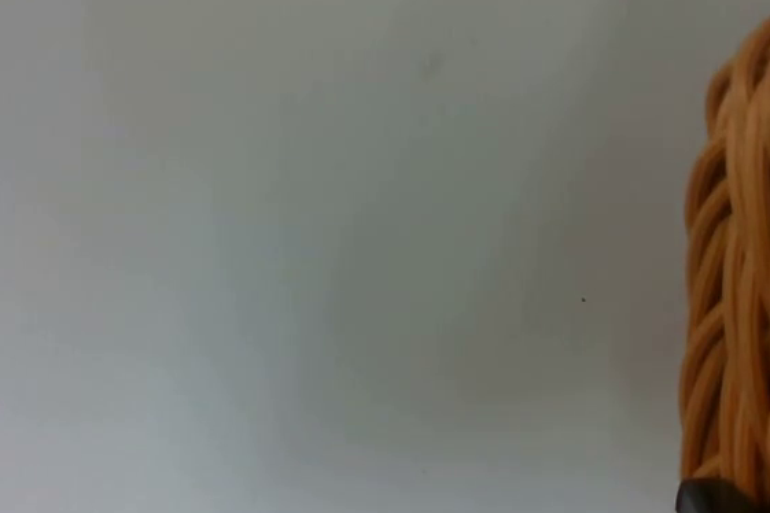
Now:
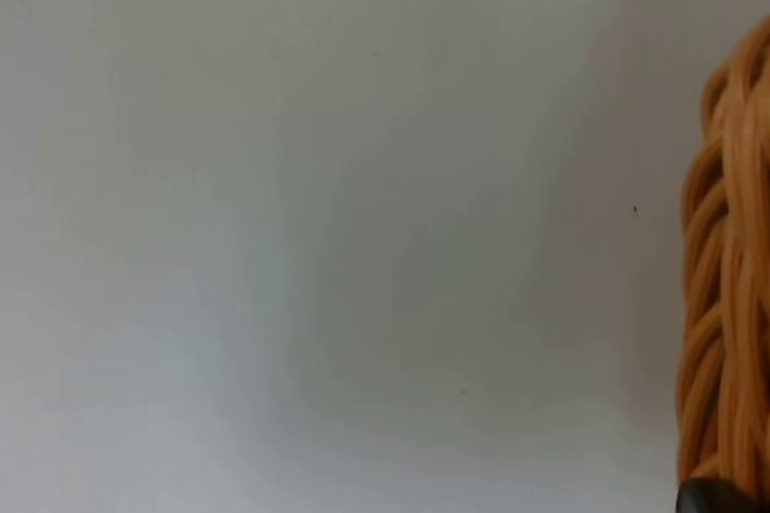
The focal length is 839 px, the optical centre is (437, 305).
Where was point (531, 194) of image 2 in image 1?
[492, 279]
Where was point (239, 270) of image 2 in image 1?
[217, 351]
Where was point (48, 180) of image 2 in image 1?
[42, 269]
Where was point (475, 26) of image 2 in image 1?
[439, 130]
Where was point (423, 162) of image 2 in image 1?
[391, 251]
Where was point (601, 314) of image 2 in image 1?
[559, 391]
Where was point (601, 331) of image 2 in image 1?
[560, 407]
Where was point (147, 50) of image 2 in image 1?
[138, 152]
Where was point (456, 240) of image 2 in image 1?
[422, 322]
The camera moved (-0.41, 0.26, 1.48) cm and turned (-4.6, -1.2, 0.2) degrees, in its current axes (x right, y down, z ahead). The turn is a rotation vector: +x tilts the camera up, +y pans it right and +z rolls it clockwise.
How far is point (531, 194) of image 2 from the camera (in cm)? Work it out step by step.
In image 1: (492, 279)
Lens distortion: small
Corrected for the turn = (492, 279) rotated by (4.6, 1.2, -0.2) degrees = (510, 211)
Shift in x = 510 - 531 = -21 px
Pixels from centre = 510 - 437 = 73 px
Depth = (focal length * move right - pixels from centre * move ahead) / shift = (839 * (-0.41) - 73 * 1.48) / (-21) = (-343.99 - 108.04) / (-21) = -452.03 / (-21) = 21.5 cm
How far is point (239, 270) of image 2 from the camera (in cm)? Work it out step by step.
In image 1: (217, 351)
Lens distortion: small
Corrected for the turn = (217, 351) rotated by (4.6, 1.2, -0.2) degrees = (236, 284)
Shift in y = 284 - 270 = 14 px
Pixels from centre = 284 - 305 = -21 px
Depth = (focal length * move down - pixels from centre * move ahead) / shift = (839 * 0.26 - (-21) * 1.48) / 14 = (218.14 - (-31.08)) / 14 = 249.22 / 14 = 17.8 cm
